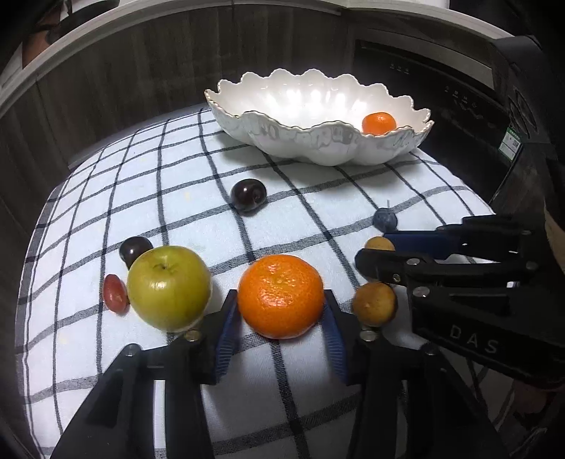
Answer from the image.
<question>Is the distance from the camera to the surface at 349,364 smaller than the distance from the camera to the surface at 358,206? Answer yes or no.</question>
<answer>yes</answer>
<question>How far do you reckon the surface at 131,123 is from the surface at 280,182?</question>
<answer>58.0 cm</answer>
<question>Measure the straight-line distance from the surface at 203,68 to the surface at 338,344.</question>
<answer>67.5 cm</answer>
<question>Of the two, the surface at 280,182 and the surface at 131,123, which one is farther back?</question>
<answer>the surface at 131,123</answer>
<question>I'd like to know the distance between the surface at 358,206 and the surface at 349,364.</question>
<answer>14.2 cm</answer>
<question>In this image, which is closer: the surface at 203,68 or the surface at 338,344?</question>
<answer>the surface at 338,344</answer>
<question>what is distance of the surface at 291,238 to the camera</question>
<answer>15.8 cm</answer>
